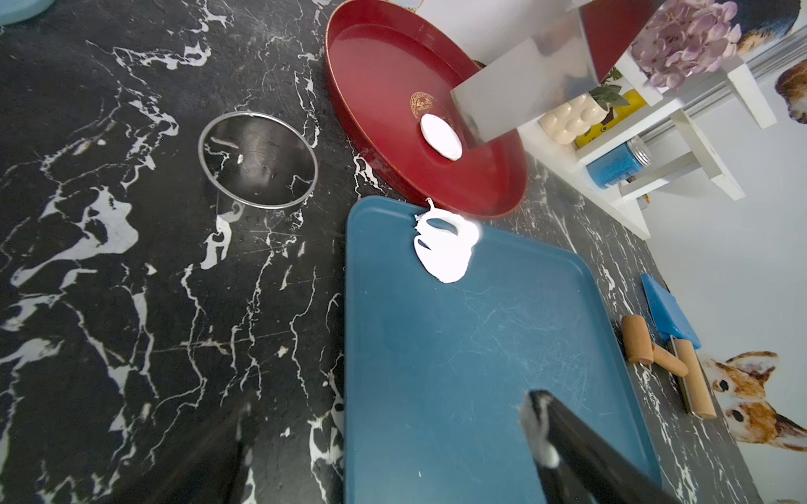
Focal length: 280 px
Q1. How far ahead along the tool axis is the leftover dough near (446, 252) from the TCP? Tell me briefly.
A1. 18.1 centimeters.

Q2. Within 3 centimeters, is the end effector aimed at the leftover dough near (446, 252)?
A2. no

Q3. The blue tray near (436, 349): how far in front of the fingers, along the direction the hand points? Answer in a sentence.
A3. It's 11.0 centimeters.

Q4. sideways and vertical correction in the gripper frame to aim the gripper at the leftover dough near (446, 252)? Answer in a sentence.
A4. It's 5.0 centimeters to the right and 4.2 centimeters down in the gripper's frame.

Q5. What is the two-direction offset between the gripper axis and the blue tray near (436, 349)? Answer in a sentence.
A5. The sideways and vertical offset from the gripper's axis to the blue tray near (436, 349) is 3.5 centimeters to the right and 9.0 centimeters down.

